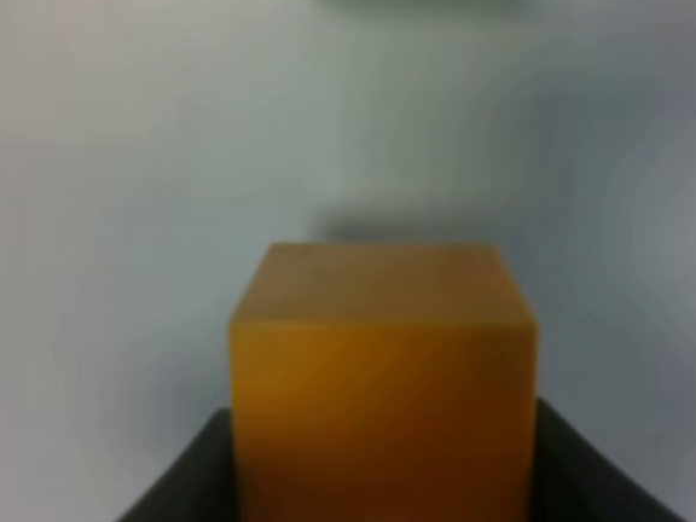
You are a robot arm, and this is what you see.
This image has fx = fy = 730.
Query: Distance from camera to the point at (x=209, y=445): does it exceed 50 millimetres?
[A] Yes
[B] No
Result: [A]
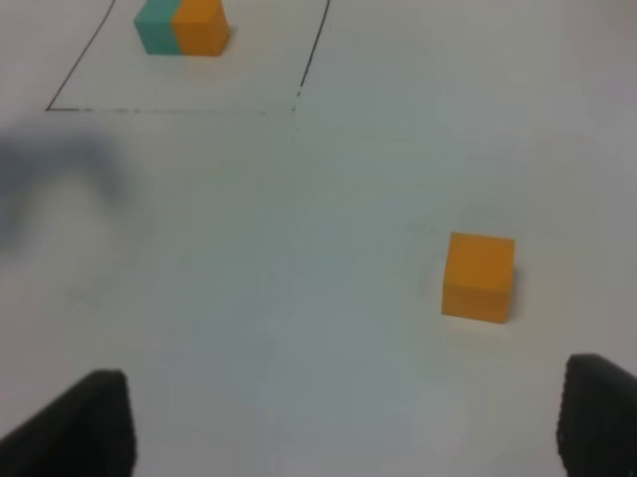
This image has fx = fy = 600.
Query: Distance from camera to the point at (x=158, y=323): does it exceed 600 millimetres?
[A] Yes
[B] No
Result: [B]
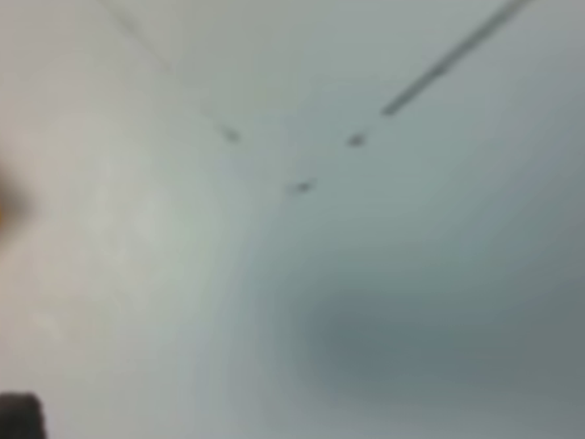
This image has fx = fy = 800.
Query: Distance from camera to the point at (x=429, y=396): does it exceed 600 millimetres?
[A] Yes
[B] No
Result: [B]
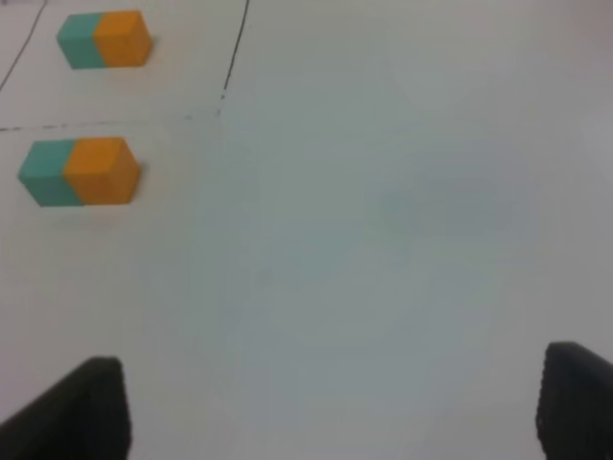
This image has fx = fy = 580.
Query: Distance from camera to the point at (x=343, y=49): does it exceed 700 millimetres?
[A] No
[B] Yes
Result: [A]
